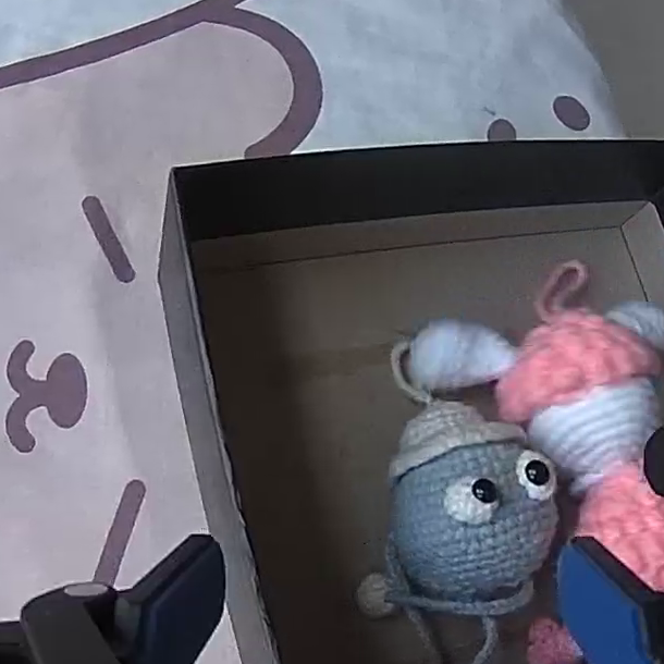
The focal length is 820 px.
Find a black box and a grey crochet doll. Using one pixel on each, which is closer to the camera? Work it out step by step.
Black box: at (299, 265), depth ≈ 28.6 cm
Grey crochet doll: at (476, 511), depth ≈ 22.1 cm
Depths: 22.1 < 28.6
Closer to the camera: grey crochet doll
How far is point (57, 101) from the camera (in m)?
0.284
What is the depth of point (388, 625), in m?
0.255
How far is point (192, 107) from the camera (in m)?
0.300
